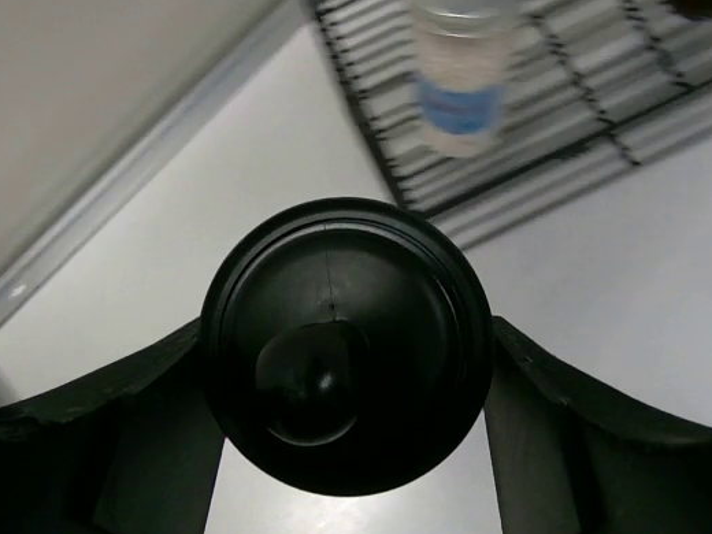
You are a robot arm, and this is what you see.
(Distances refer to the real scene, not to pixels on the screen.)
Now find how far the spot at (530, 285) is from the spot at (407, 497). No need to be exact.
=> 22 cm
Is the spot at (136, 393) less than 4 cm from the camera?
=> no
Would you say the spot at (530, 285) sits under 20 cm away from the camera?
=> no
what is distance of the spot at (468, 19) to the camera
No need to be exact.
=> 24 cm
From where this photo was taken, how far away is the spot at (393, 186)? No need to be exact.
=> 52 cm
